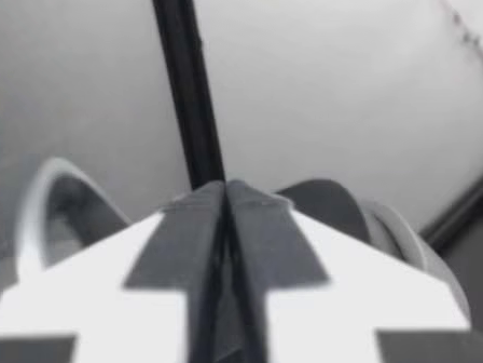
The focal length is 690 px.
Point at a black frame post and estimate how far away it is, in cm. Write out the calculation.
Position in the image: (180, 19)
Opposite edges: (163, 50), (199, 42)
Apparent span = sqrt((199 - 163)^2 + (50 - 42)^2) = 37 px
Real span ≈ 2.4 cm
Depth = focal length * real span / apparent span = 690 * 2.4 / 37 = 44.8 cm
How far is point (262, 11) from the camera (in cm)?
50.0
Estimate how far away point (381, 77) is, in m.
0.638
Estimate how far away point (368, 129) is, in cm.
64.8
